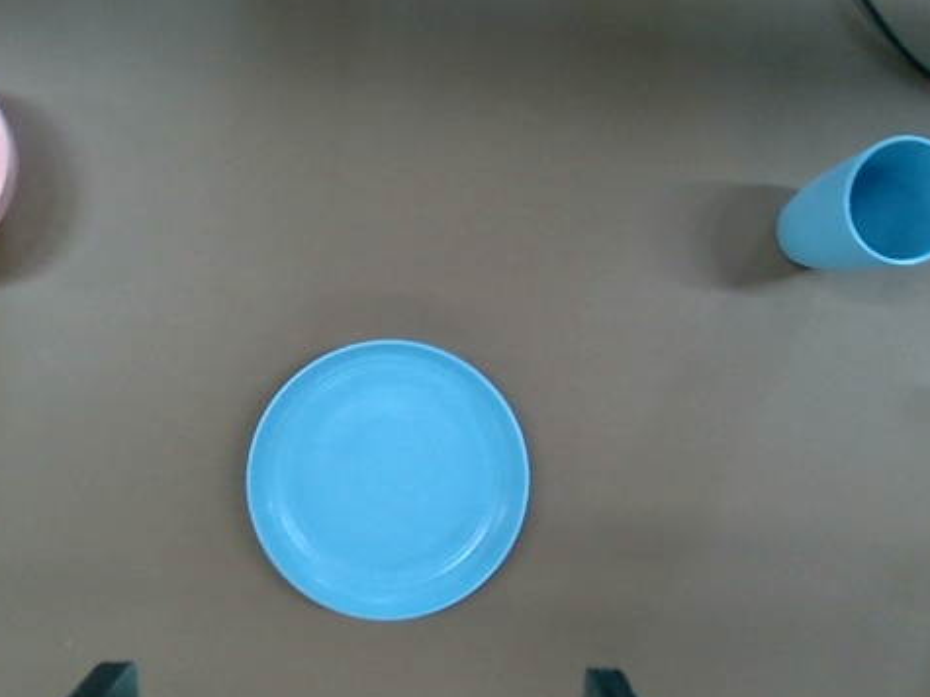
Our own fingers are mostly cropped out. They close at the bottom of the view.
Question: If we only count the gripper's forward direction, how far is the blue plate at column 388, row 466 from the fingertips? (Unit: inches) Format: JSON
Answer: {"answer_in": 15.2}

